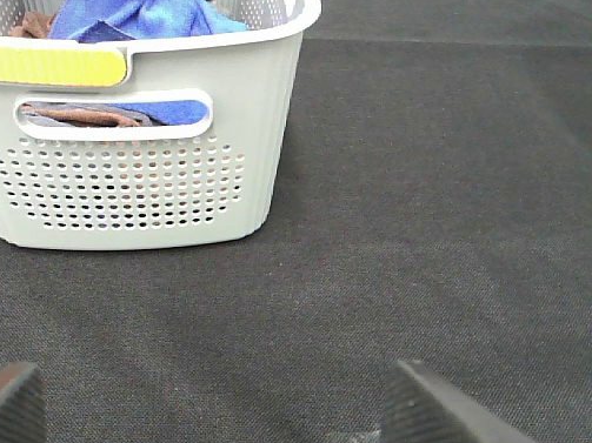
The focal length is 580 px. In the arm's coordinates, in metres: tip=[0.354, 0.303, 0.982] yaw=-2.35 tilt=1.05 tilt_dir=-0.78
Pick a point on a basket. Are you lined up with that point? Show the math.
Basket: at (121, 182)
Going straight down, the gripper lands: below the image
Gap right in the image ≈ -0.061 m
Gap up in the image ≈ 0.245 m
Image right, in the arm's axes = (cos(yaw), sin(yaw)) = (cos(-2.35), sin(-2.35)) = (-0.703, -0.711)
Image up, in the arm's axes = (-sin(yaw), cos(yaw)) = (0.711, -0.703)
Move = gap right * image right + gap up * image up = -0.061 * (-0.703, -0.711) + 0.245 * (0.711, -0.703) = (0.217, -0.129) m
New position = tip + move = (0.354, 0.303) + (0.217, -0.129) = (0.571, 0.174) m
Length of the move = sqrt(0.217^2 + (-0.129)^2) = 0.252 m
Lined up (within 0.02 m)? 0.252 >= 0.02, so no
